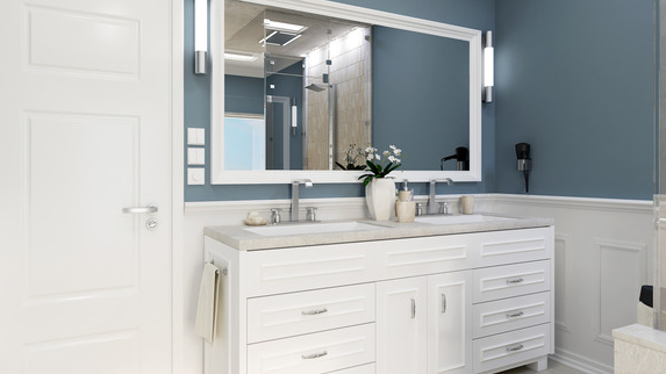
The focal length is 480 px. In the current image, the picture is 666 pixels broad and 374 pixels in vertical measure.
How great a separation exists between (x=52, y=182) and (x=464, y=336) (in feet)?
6.95

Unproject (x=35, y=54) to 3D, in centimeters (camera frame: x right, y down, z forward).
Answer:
(-129, -58, 204)

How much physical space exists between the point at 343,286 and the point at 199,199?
2.81ft

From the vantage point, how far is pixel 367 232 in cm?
219

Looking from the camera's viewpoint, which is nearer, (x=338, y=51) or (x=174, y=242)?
(x=174, y=242)

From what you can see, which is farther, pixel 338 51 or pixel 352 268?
pixel 338 51

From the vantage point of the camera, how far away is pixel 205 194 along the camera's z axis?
2.41 metres

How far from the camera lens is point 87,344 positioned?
2.14 metres

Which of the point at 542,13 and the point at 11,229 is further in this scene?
the point at 542,13

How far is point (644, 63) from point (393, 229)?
1.67 metres

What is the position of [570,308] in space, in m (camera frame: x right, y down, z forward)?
(1.46, 0.75, 3.00)

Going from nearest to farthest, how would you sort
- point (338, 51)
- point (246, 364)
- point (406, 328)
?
point (246, 364), point (406, 328), point (338, 51)

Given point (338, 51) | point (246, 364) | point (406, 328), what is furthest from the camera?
point (338, 51)

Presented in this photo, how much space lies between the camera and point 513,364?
2681 millimetres

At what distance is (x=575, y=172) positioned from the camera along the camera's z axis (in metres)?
2.96

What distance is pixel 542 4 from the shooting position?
3143 millimetres

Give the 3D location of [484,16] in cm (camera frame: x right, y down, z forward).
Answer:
(107, -121, 343)

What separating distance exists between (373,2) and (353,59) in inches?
16.3

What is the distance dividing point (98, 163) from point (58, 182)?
0.60ft

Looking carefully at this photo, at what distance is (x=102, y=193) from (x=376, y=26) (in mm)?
1828

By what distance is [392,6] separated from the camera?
9.87ft

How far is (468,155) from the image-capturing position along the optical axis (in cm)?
333

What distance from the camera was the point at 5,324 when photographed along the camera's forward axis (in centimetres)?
199
